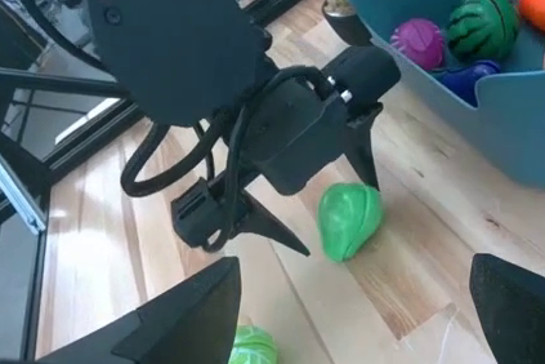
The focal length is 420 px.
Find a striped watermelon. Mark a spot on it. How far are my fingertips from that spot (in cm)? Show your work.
Where the fingertips would meet: pixel (358, 271), depth ≈ 10.9 cm
Striped watermelon: pixel (483, 26), depth ≈ 34.6 cm
Forward = object depth - fingertip depth = 34.6 - 10.9 = 23.7 cm
Right of the fingertips ≈ 12.7 cm
Down from the fingertips ≈ -16.2 cm
Distance = sqrt(forward^2 + right^2 + down^2) = sqrt(23.7^2 + 12.7^2 + (-16.2)^2) = 31.4 cm
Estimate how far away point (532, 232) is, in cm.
27.4
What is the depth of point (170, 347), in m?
0.067
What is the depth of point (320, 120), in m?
0.221
